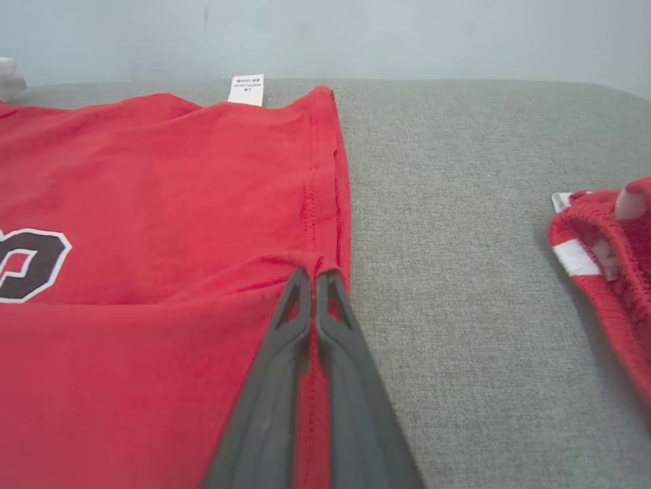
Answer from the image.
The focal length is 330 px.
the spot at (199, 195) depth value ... 196 millimeters
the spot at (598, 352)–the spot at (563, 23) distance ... 414 millimeters
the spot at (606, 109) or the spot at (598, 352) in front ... the spot at (598, 352)
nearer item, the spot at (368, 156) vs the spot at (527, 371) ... the spot at (527, 371)
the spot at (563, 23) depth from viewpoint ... 385 millimeters
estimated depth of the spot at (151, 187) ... 198 millimeters
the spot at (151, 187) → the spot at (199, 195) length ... 29 millimeters
